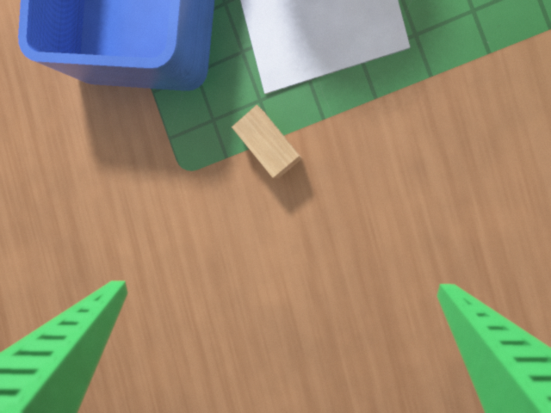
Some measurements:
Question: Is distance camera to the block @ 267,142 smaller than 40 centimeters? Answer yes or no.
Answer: yes

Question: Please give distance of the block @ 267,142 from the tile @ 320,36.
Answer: about 8.0 centimeters

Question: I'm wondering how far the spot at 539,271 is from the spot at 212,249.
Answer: about 21.2 centimeters

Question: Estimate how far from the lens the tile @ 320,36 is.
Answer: about 25.2 centimeters

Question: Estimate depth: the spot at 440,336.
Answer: about 24.9 centimeters

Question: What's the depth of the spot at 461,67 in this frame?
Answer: about 24.0 centimeters

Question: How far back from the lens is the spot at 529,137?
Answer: about 23.5 centimeters

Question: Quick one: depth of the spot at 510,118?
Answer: about 23.6 centimeters

